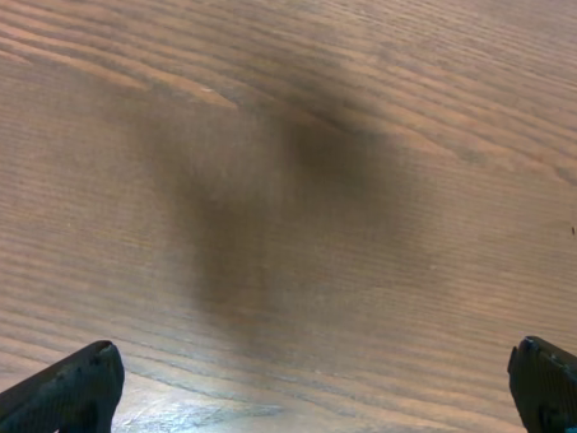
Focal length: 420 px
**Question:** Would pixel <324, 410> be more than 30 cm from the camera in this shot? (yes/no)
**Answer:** No.

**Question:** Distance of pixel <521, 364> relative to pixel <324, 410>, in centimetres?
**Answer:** Approx. 17.8 cm.

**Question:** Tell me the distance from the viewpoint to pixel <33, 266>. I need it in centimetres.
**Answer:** Approx. 24.8 cm.

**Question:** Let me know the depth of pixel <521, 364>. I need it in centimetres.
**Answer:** Approx. 8.8 cm.

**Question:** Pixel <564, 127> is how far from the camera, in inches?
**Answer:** Approx. 12.2 in.

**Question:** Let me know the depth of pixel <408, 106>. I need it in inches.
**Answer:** Approx. 11.8 in.

